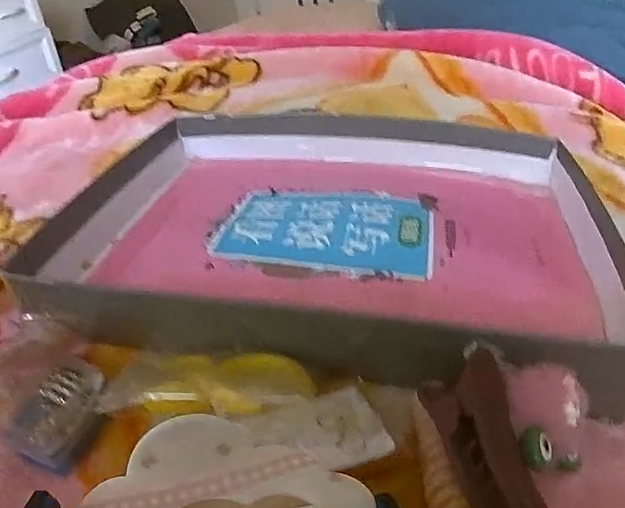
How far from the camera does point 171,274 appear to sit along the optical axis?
273mm

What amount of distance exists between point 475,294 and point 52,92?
56.3 centimetres

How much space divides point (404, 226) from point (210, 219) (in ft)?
0.401

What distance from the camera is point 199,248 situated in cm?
29.3

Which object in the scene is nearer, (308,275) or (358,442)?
(358,442)

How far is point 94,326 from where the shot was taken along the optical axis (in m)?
0.223

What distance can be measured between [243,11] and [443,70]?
321.4 centimetres

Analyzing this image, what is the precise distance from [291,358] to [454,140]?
0.241 metres

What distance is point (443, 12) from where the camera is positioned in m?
0.688

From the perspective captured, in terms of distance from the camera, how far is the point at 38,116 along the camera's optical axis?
549 millimetres

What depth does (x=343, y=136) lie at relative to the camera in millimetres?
386

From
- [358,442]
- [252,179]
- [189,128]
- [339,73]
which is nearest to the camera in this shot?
[358,442]

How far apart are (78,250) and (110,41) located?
200.2 centimetres

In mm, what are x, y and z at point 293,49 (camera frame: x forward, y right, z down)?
(657, -14, -282)

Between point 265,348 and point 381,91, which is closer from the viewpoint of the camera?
point 265,348

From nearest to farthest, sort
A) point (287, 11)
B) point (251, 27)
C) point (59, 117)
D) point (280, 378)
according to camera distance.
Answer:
point (280, 378)
point (59, 117)
point (251, 27)
point (287, 11)

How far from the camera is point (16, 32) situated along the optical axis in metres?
1.306

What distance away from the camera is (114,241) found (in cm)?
31.0

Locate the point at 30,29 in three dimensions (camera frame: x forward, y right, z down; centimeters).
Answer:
(135.6, -84.5, -79.0)

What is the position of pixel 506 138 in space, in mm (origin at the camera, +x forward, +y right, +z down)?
(359, 147, -92)

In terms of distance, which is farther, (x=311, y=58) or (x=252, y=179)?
(x=311, y=58)

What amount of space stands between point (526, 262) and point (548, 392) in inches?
5.13

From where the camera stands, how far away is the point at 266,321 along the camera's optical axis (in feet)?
0.641
